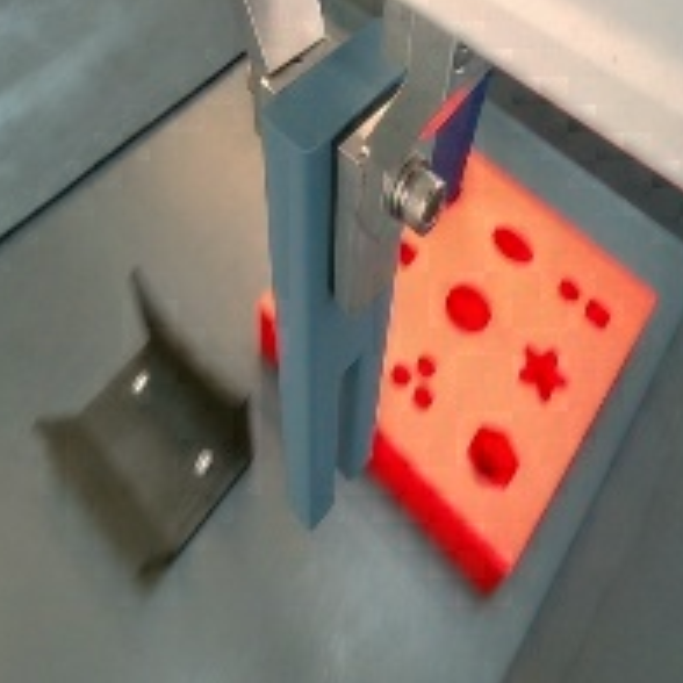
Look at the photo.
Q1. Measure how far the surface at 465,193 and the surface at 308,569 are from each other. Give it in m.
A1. 0.277

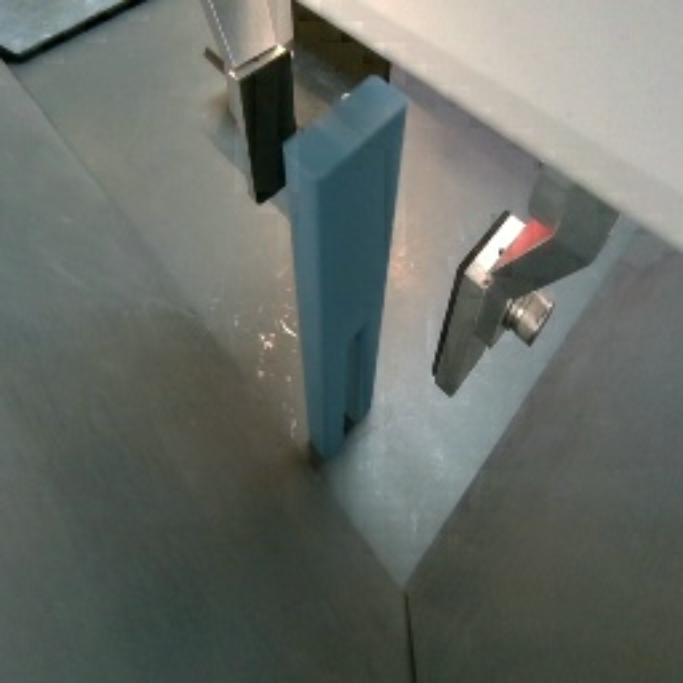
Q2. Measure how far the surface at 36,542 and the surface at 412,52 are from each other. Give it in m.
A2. 0.143

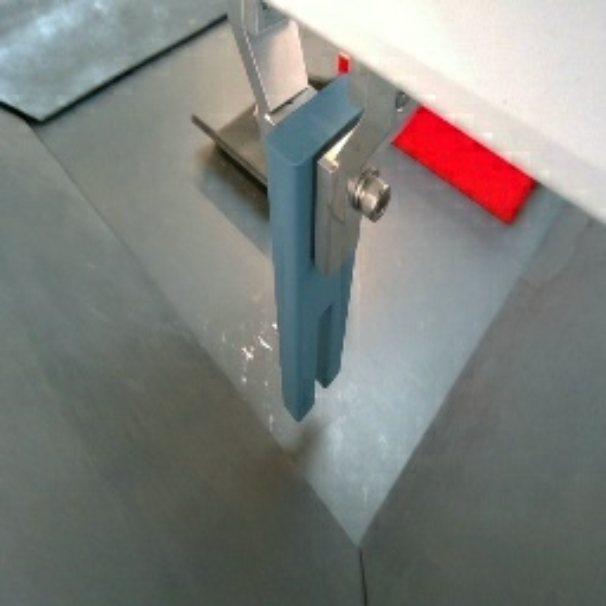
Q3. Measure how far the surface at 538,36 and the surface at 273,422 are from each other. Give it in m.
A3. 0.251

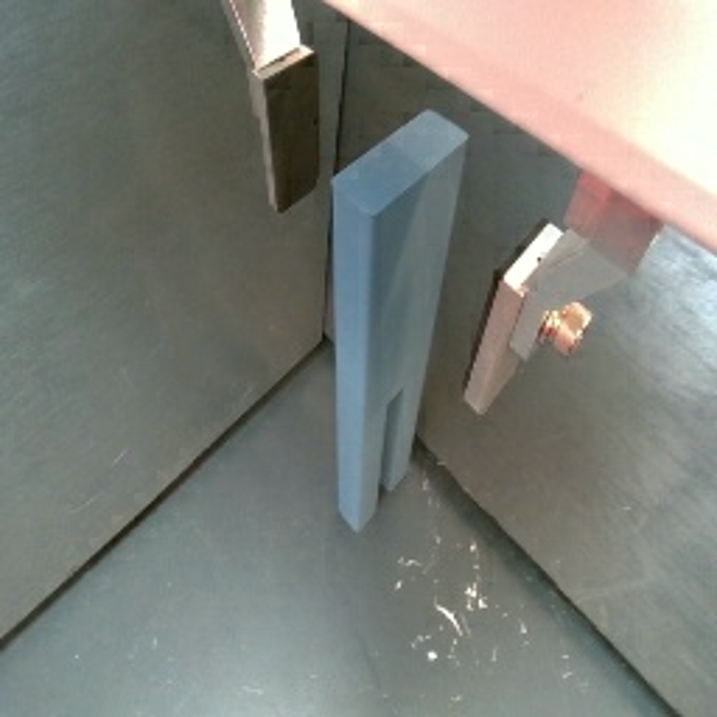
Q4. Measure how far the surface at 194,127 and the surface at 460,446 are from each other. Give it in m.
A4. 0.187

